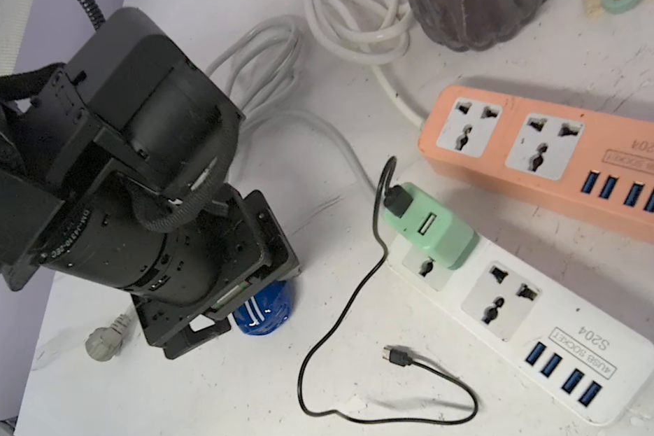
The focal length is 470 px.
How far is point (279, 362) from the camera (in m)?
0.400
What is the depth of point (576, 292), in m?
0.282
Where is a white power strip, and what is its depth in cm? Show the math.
Pixel: (578, 355)
Endpoints: (494, 348), (545, 275)
Apparent size = √((545 − 494)² + (348 − 275)²) = 89 px
Actual size ≈ 4.8 cm
Depth = focal length × actual size / apparent size = 470 × 4.8 / 89 = 25.3 cm
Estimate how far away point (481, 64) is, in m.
0.348
